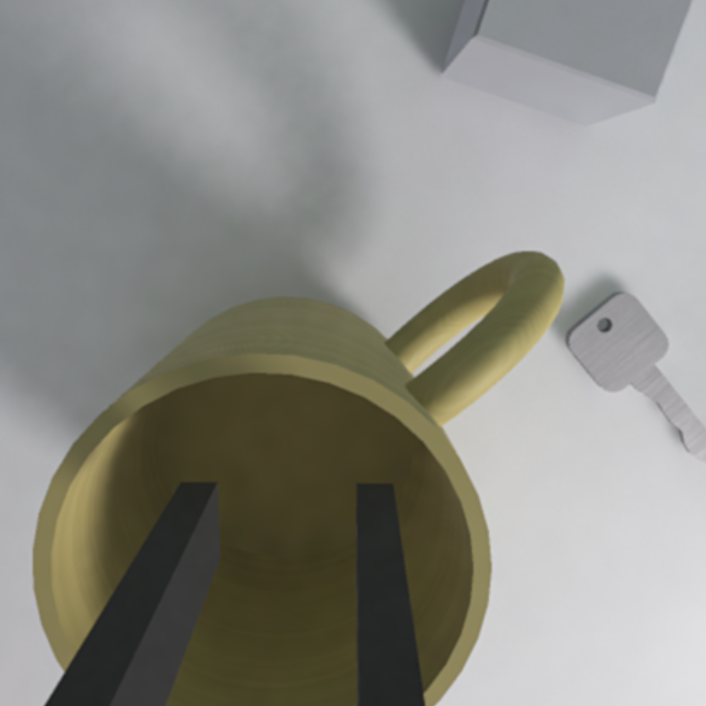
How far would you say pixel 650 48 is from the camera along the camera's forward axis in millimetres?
135

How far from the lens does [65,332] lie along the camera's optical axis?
18.0 centimetres

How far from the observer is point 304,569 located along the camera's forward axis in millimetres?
184

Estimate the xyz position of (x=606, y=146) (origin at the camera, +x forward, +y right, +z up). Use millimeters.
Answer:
(177, 64, 52)

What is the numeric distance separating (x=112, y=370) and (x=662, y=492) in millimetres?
154

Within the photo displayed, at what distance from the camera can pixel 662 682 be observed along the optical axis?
207 millimetres

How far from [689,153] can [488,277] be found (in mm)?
73

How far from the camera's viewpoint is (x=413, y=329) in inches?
6.36

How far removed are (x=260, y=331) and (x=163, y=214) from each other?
0.214 ft

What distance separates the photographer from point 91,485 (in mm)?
127

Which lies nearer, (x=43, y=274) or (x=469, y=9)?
(x=469, y=9)

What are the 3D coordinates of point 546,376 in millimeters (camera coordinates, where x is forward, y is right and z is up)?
(188, 52, -6)

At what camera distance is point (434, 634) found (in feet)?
0.417

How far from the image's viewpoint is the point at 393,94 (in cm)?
17.2

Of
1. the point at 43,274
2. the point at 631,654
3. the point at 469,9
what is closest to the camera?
the point at 469,9

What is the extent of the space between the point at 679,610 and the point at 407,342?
0.391 feet

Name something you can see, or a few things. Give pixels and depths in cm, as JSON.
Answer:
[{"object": "key", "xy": [635, 366], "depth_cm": 18.5}, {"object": "block", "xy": [576, 24], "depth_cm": 13.4}, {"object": "mug", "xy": [295, 495], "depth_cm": 18.7}]

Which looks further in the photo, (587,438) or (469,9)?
(587,438)
